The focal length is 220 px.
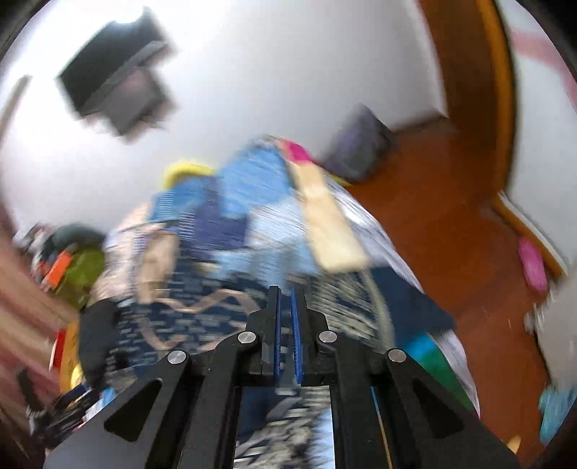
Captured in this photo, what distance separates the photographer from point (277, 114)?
124.0 cm

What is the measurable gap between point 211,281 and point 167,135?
1.252 m

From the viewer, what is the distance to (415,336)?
208 millimetres

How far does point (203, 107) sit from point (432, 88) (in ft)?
5.955

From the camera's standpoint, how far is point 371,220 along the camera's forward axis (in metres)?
0.579

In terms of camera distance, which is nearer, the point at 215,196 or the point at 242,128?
the point at 215,196

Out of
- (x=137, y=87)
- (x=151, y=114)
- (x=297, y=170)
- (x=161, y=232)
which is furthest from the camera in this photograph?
(x=151, y=114)

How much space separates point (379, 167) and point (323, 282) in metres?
1.242

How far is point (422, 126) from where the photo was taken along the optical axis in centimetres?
140.6

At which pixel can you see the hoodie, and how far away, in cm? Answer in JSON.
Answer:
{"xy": [173, 318], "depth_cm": 31.5}

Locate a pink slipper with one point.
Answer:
(532, 263)

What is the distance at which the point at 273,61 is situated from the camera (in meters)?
1.003

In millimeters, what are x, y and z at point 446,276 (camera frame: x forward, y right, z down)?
(678, 636, 144)

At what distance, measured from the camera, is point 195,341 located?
0.272 meters

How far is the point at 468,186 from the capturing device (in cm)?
88.1

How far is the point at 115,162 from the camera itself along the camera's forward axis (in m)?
1.125

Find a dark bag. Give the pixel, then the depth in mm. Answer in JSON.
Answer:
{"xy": [361, 144], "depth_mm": 1139}

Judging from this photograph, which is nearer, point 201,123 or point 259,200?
point 259,200

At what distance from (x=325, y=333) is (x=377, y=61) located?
68.17 inches

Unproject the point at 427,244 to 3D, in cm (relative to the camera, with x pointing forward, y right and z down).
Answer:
(81.3, 62.9, 2.5)
